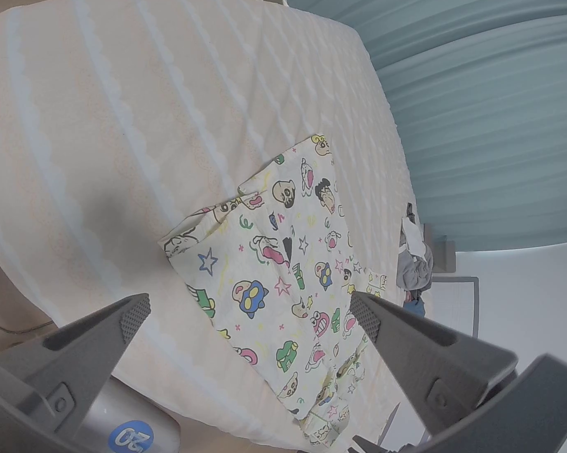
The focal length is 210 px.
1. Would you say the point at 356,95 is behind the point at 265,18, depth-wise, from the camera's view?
Yes
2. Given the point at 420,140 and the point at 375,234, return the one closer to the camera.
point at 375,234
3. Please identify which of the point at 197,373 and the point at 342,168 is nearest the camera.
point at 197,373
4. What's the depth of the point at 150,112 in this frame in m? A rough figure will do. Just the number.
0.16
